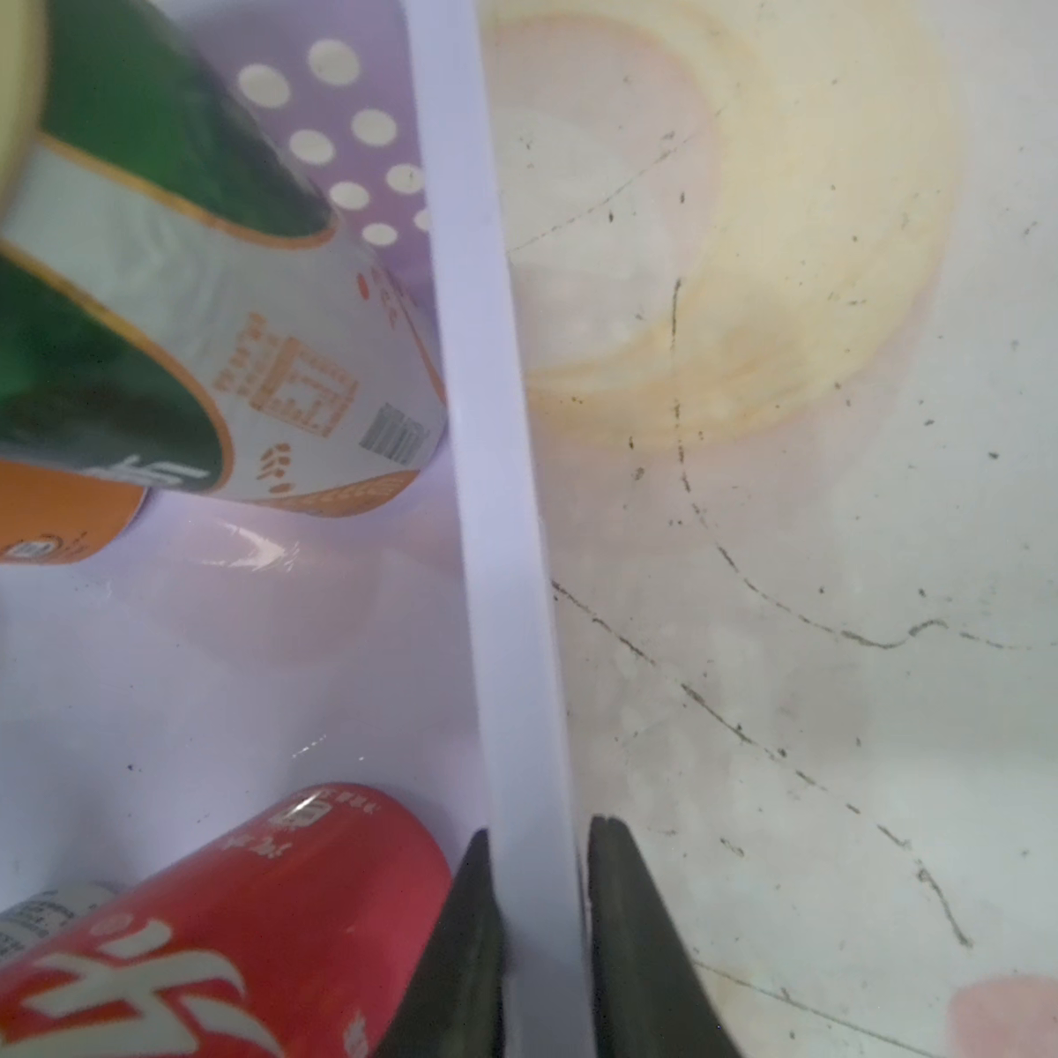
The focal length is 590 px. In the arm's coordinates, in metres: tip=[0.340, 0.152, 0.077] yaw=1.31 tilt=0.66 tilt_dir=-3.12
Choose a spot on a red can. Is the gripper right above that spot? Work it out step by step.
Red can: pixel (255, 957)
Spot straight below the gripper: (547, 856)
Gap right in the image ≈ -0.052 m
Gap up in the image ≈ -0.019 m
Image right, in the arm's axes = (cos(yaw), sin(yaw)) = (cos(1.31), sin(1.31)) = (0.258, 0.966)
Image up, in the arm's axes = (-sin(yaw), cos(yaw)) = (-0.966, 0.258)
Move = gap right · image right + gap up · image up = -0.052 · (0.258, 0.966) + (-0.019) · (-0.966, 0.258) = (0.005, -0.055) m
Target = tip + move = (0.340, 0.152) + (0.005, -0.055) = (0.345, 0.097) m
Distance to move = √(0.005² + (-0.055)²) = 0.055 m
Lined up (within 0.02 m)? 0.055 ≥ 0.02, so no
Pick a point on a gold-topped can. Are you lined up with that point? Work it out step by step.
Gold-topped can: pixel (14, 229)
Spot straight below the gripper: (547, 856)
Gap right in the image ≈ -0.046 m
Gap up in the image ≈ 0.073 m
Image right, in the arm's axes = (cos(yaw), sin(yaw)) = (cos(1.31), sin(1.31)) = (0.258, 0.966)
Image up, in the arm's axes = (-sin(yaw), cos(yaw)) = (-0.966, 0.258)
Move = gap right · image right + gap up · image up = -0.046 · (0.258, 0.966) + 0.073 · (-0.966, 0.258) = (-0.082, -0.026) m
Target = tip + move = (0.340, 0.152) + (-0.082, -0.026) = (0.258, 0.126) m
Distance to move = √((-0.082)² + (-0.026)²) = 0.086 m
Lined up (within 0.02 m)? 0.086 ≥ 0.02, so no
